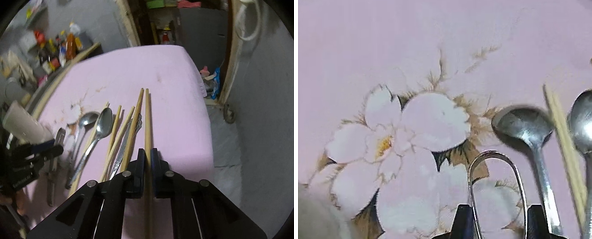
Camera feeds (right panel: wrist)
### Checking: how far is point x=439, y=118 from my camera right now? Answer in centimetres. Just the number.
19

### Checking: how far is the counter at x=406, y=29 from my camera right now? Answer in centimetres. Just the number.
25

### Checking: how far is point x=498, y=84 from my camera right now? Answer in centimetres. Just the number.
21

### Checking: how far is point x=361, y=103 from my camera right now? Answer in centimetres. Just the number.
20

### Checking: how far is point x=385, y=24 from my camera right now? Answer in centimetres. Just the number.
26

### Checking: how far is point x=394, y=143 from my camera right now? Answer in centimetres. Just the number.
18

